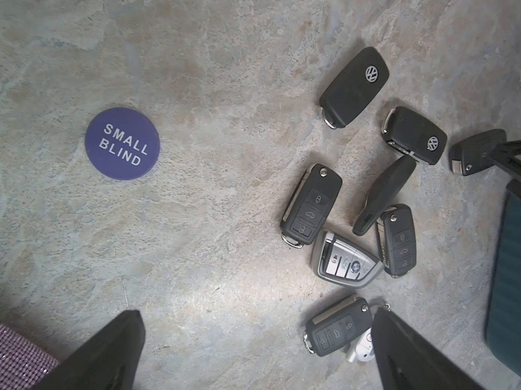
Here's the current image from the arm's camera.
If the two vertical halves of the frame changed places, would the black key at (360, 79) be found to the left of the centre line?
A. yes
B. no

A. yes

Where, left or right, would the black key at (360, 79) be in a left-right mirrored copy of the picture?
A. right
B. left

B. left

From the camera's perspective, if the gripper moves sideways to knock the silver key fob at (343, 263) aside, is the gripper side farthest from the silver key fob at (343, 263) its right or left?
A. left
B. right

A. left

Is it false that the silver key fob at (343, 263) sits right of the photo's centre?
A. no
B. yes

A. no

